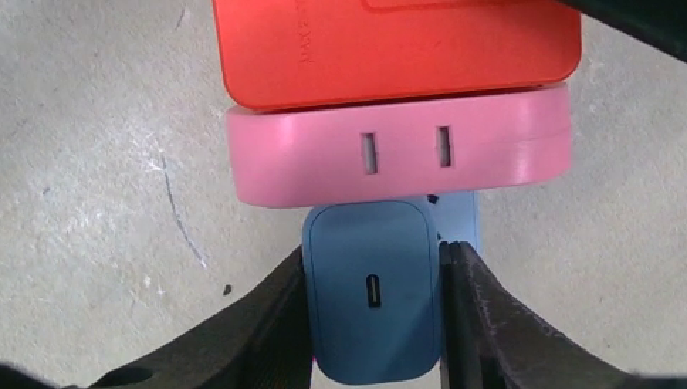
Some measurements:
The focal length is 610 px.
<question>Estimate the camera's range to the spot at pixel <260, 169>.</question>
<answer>Approximately 105 mm</answer>
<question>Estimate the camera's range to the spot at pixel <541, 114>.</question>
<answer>Approximately 102 mm</answer>
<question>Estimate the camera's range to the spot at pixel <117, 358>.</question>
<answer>Approximately 201 mm</answer>
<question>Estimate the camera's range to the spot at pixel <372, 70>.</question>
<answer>Approximately 99 mm</answer>
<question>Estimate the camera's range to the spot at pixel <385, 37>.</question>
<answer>Approximately 97 mm</answer>
